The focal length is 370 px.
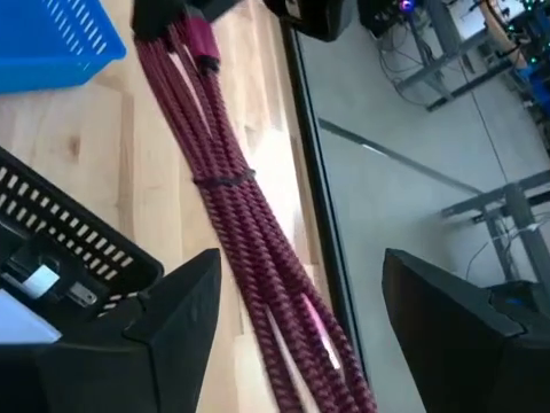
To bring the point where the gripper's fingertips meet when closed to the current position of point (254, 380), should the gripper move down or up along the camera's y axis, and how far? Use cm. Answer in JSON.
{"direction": "down", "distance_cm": 13.3}

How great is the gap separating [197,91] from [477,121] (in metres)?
5.111

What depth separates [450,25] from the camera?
120.50 inches

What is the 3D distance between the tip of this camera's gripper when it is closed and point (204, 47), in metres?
0.086

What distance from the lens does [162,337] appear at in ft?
0.200

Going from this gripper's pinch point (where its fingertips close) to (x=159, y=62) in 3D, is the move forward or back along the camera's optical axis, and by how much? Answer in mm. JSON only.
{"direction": "forward", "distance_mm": 27}

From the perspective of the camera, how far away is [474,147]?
4063 mm

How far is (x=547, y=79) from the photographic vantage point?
4.740 metres

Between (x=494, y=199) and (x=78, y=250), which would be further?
(x=494, y=199)

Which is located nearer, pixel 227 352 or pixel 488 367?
pixel 488 367

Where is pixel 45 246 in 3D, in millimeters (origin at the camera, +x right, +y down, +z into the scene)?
(-138, 24, 223)

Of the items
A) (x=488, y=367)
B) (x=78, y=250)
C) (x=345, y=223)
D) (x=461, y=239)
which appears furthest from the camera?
(x=461, y=239)

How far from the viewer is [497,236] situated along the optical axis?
2872 millimetres

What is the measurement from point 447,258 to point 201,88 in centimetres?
288.8

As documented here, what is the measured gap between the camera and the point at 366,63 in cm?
302.6

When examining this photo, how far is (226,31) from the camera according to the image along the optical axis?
0.481 meters

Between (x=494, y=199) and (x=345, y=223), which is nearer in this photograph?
(x=345, y=223)

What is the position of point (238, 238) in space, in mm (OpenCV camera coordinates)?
(-11, 9, 113)

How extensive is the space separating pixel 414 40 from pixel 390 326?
2.731m

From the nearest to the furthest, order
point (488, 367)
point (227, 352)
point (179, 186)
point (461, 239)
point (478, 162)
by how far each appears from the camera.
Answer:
point (488, 367) → point (227, 352) → point (179, 186) → point (461, 239) → point (478, 162)

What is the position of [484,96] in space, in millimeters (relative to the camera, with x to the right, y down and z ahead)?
(2517, -1318, 4458)

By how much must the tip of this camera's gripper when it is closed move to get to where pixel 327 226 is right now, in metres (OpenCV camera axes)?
(0.052, 0.006, 0.341)

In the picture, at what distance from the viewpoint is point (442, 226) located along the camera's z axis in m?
2.828

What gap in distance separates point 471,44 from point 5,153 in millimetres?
3474

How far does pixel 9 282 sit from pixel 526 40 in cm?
397.2

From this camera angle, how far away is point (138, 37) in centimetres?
14.1

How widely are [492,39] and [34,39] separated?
348.4 centimetres
